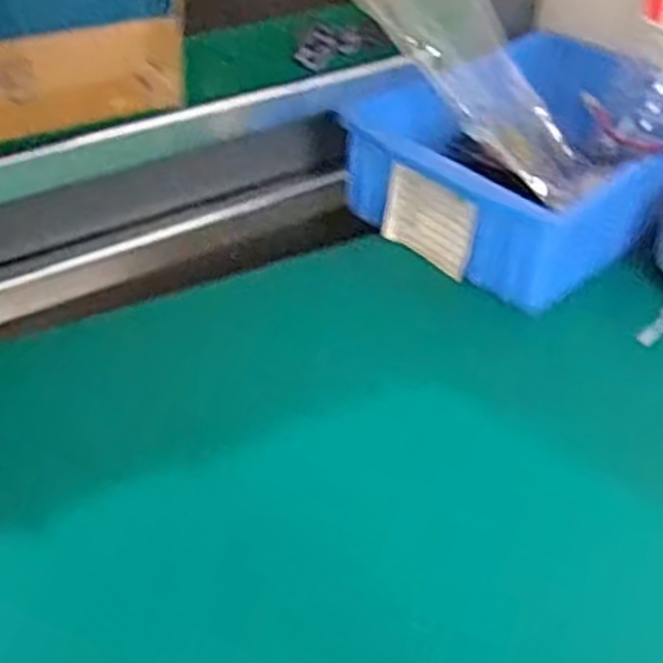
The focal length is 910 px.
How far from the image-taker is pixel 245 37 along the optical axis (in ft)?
1.877

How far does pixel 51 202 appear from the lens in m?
0.549

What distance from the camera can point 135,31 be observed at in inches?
16.20

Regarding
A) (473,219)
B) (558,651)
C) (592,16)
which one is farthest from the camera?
(592,16)

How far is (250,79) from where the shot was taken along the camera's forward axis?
0.586 m

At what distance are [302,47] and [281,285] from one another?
6.16 inches

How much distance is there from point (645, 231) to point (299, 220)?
0.242 m

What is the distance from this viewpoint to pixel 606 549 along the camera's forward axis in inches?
20.60

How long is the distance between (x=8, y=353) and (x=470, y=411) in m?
0.276

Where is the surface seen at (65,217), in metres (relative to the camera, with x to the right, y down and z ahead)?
(-0.163, -0.070, 0.565)

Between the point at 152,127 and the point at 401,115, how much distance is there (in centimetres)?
16.8

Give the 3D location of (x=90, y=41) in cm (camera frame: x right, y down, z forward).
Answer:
(-10.5, -12.6, 40.3)

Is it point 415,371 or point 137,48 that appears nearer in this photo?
point 137,48

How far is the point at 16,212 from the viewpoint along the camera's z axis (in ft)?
1.759

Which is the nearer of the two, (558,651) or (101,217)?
(558,651)

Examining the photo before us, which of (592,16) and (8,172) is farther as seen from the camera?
(592,16)

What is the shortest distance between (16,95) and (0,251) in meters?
0.173

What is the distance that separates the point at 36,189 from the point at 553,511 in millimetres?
360

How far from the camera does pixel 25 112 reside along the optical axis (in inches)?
15.74

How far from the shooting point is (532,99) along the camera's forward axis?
0.652 metres

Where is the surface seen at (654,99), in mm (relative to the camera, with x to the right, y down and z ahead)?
(218, -156, 608)

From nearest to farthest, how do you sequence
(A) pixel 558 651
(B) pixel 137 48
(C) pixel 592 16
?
(B) pixel 137 48
(A) pixel 558 651
(C) pixel 592 16

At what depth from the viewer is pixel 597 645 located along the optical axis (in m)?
0.490
